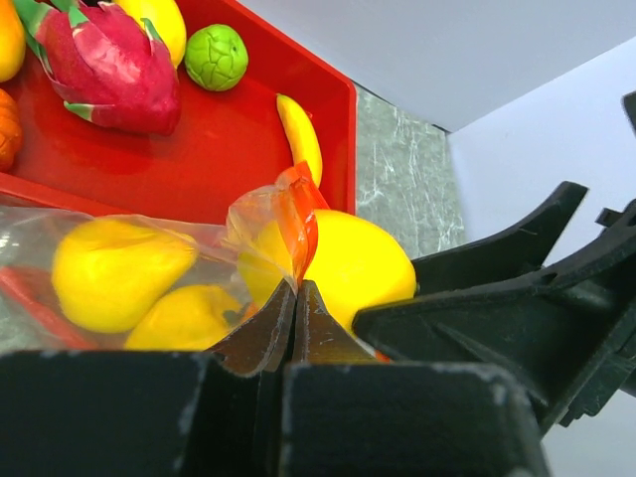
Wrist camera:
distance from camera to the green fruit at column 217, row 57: 413 mm.
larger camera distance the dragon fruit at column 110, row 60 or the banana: The banana.
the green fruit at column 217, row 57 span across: 69 mm.
